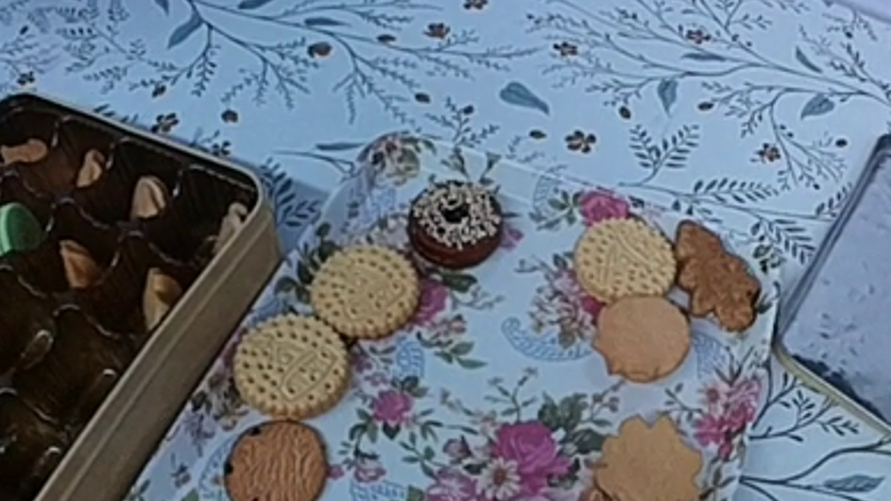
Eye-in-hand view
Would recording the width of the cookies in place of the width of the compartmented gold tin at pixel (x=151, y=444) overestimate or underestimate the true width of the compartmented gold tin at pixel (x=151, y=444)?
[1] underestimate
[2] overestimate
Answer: 1
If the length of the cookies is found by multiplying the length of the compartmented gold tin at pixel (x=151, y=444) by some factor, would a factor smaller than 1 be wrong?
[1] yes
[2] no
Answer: 2
